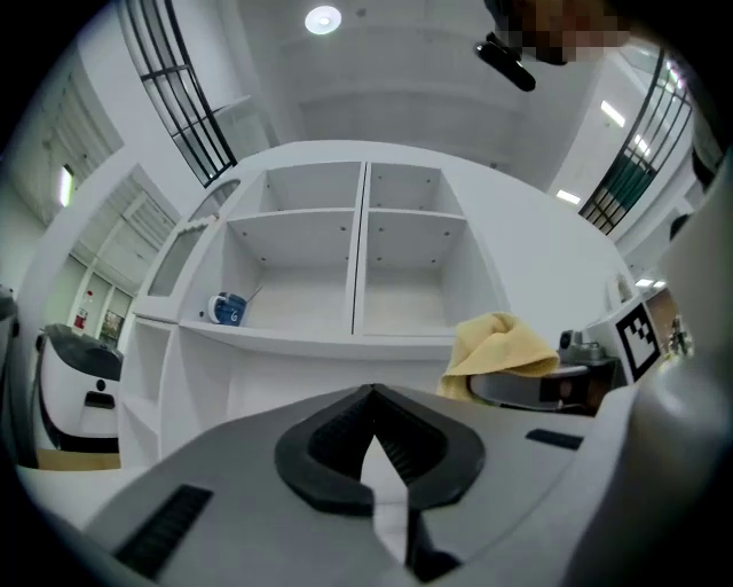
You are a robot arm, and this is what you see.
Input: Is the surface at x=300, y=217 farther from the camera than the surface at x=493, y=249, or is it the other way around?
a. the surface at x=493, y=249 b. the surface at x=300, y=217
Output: a
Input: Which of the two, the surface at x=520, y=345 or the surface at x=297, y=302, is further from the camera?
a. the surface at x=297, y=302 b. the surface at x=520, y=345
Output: a
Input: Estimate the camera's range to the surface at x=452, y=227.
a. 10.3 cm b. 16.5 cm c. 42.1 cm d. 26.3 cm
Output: c
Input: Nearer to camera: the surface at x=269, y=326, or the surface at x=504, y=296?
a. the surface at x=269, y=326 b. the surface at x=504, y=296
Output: b
